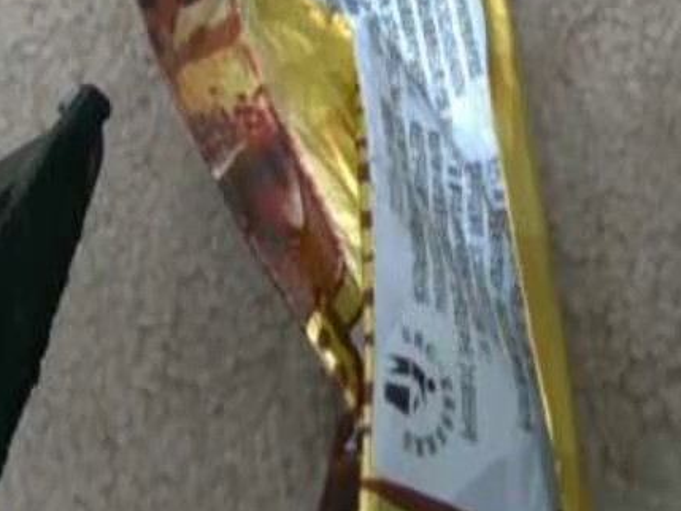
### The point at x=415, y=495 is how far from the camera? [inches] Answer in a sentence.
The estimated depth of the point at x=415, y=495 from the camera is 3.7 inches.

### distance from camera to the point at x=297, y=373? [inches] Answer in a sentence.
The point at x=297, y=373 sits 5.1 inches from the camera.

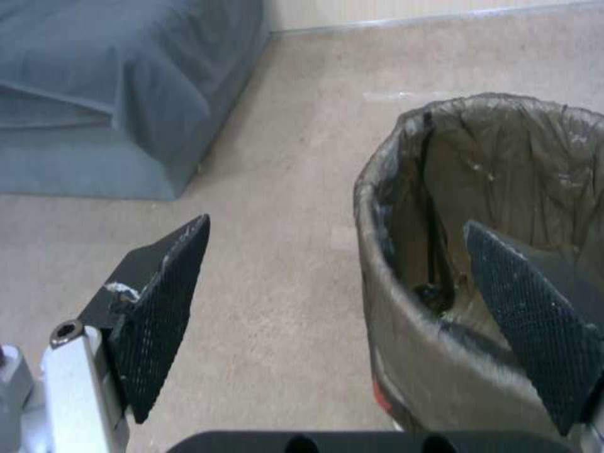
### The point at x=374, y=252 is how far from the camera? [inches] Answer in a sentence.
The estimated depth of the point at x=374, y=252 from the camera is 8.8 inches.

### distance from camera to the point at x=179, y=369? [inches] Answer in a sentence.
The point at x=179, y=369 sits 19.4 inches from the camera.

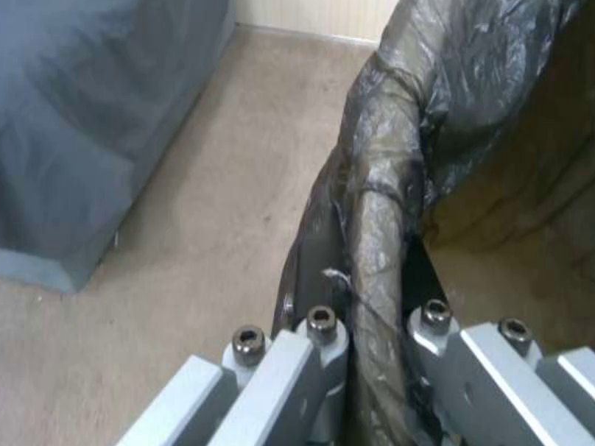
### The point at x=57, y=46 is how far from the camera? [inches] Answer in a sentence.
The estimated depth of the point at x=57, y=46 from the camera is 17.6 inches.

### distance from camera to the point at x=283, y=229? [inches] Answer in a sentence.
The point at x=283, y=229 sits 26.4 inches from the camera.

